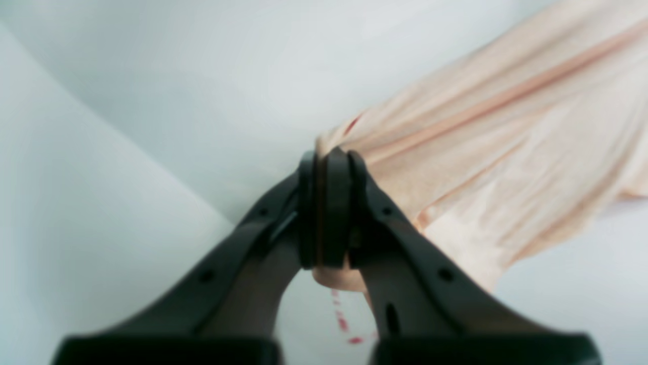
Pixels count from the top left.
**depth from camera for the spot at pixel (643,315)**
0.365 m from the camera.

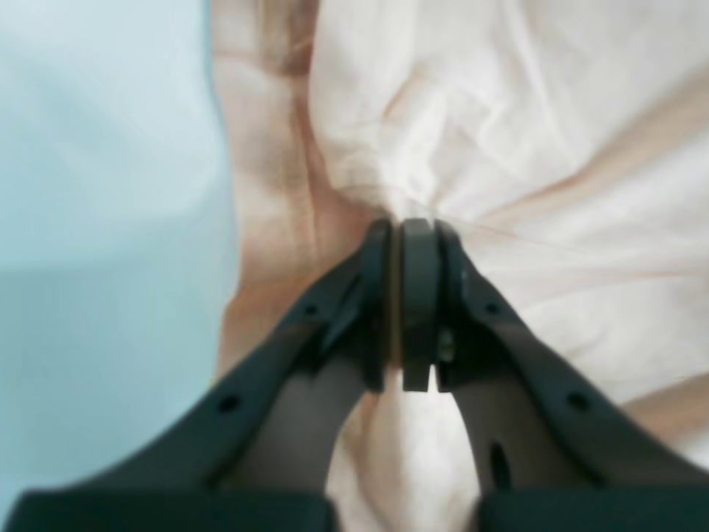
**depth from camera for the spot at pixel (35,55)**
0.119 m from the camera.

